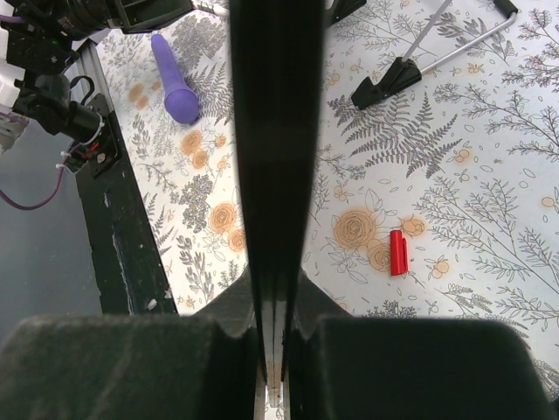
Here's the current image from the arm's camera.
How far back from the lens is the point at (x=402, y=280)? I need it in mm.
approximately 311mm

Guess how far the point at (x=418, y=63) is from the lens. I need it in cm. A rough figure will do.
approximately 37cm

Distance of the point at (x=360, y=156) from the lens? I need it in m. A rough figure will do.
approximately 0.37m

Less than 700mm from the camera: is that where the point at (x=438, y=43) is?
yes

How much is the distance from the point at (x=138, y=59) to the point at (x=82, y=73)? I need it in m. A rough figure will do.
approximately 0.19m

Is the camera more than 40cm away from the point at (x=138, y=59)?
yes

